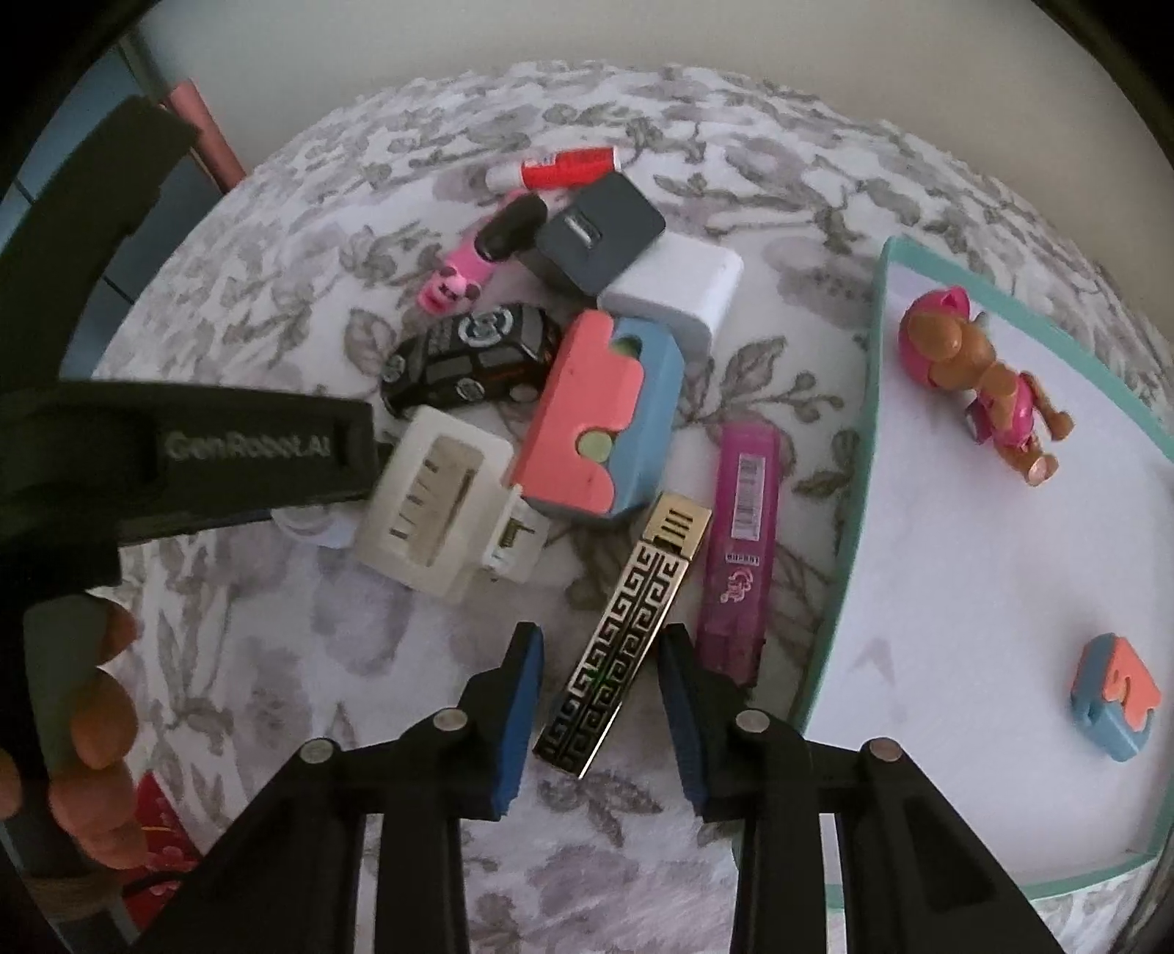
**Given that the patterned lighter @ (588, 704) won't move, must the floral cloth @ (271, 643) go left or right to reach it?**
right

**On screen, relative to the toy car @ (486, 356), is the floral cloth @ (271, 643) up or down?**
down

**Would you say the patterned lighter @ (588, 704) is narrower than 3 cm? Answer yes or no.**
yes

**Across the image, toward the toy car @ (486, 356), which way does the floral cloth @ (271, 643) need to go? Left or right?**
right

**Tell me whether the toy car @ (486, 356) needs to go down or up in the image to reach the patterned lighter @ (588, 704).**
down

